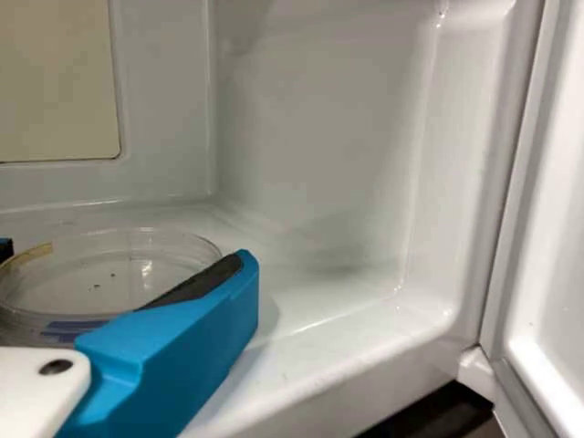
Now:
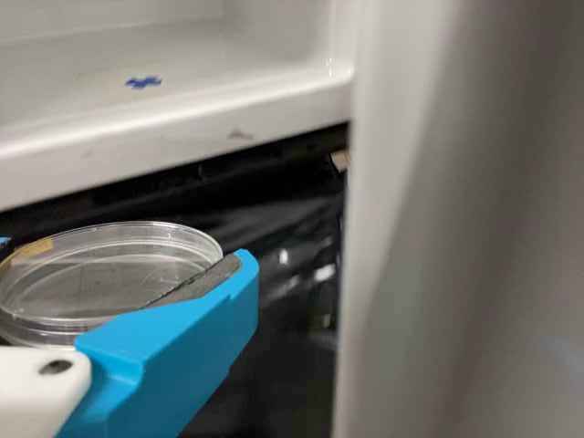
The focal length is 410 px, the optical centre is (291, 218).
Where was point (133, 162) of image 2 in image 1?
out of view
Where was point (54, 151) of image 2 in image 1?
out of view
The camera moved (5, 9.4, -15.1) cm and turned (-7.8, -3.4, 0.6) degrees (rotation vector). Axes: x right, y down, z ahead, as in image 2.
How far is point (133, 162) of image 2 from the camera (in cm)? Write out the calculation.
Same point in image 1: out of view, so can't triangulate
Depth: about 25.7 cm
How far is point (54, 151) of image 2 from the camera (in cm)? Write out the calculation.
Same point in image 1: out of view, so can't triangulate
Depth: about 23.6 cm
